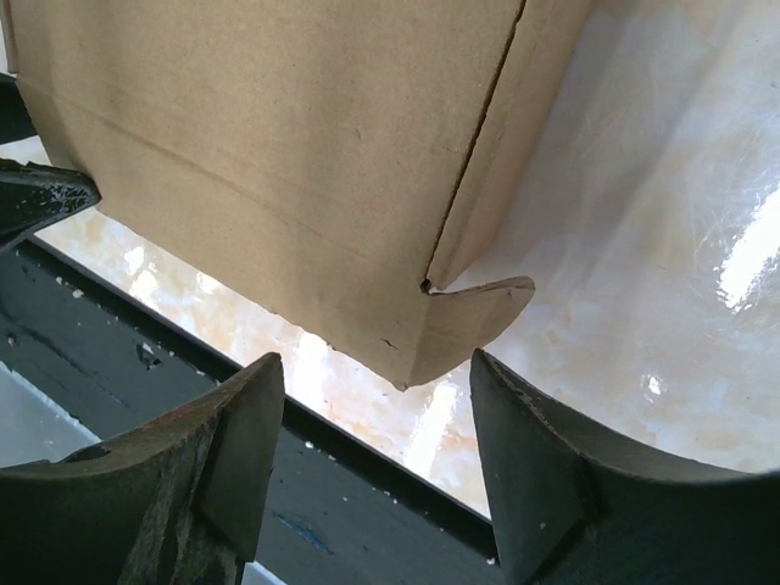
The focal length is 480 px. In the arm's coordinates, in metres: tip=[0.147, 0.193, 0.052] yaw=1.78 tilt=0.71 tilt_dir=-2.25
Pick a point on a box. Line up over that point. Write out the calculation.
Box: pixel (326, 152)
Going straight down, the gripper lands at: (378, 361)
Error right in the image ≈ -0.009 m
Error up in the image ≈ 0.062 m
Image right, in the arm's axes = (cos(yaw), sin(yaw)) = (cos(1.78), sin(1.78)) = (-0.208, 0.978)
Image up, in the arm's axes = (-sin(yaw), cos(yaw)) = (-0.978, -0.208)
Move = error right * image right + error up * image up = -0.009 * (-0.208, 0.978) + 0.062 * (-0.978, -0.208) = (-0.059, -0.022) m
Goal = tip + move = (0.147, 0.193) + (-0.059, -0.022) = (0.088, 0.171) m
Length of the move = sqrt((-0.059)^2 + (-0.022)^2) = 0.063 m
Lined up before moving (within 0.02 m)? 0.063 >= 0.02, so no
